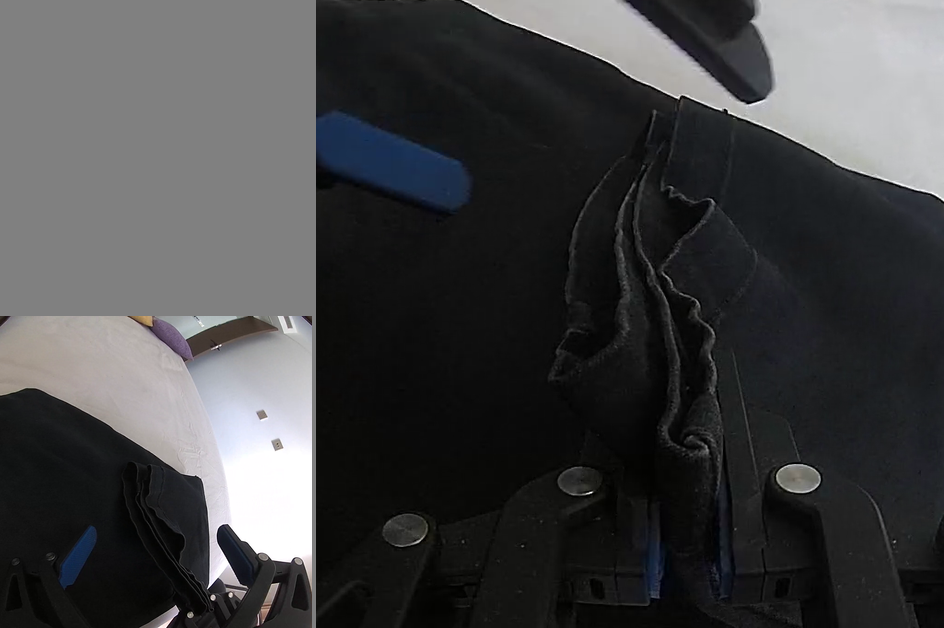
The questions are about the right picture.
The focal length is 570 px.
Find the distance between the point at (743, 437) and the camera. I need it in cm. 9.6 cm
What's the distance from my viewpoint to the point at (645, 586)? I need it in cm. 7.7 cm
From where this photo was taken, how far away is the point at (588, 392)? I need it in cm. 9.9 cm
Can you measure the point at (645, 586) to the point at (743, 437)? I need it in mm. 31 mm
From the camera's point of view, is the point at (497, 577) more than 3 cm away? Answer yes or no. yes
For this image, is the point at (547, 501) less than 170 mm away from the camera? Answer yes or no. yes
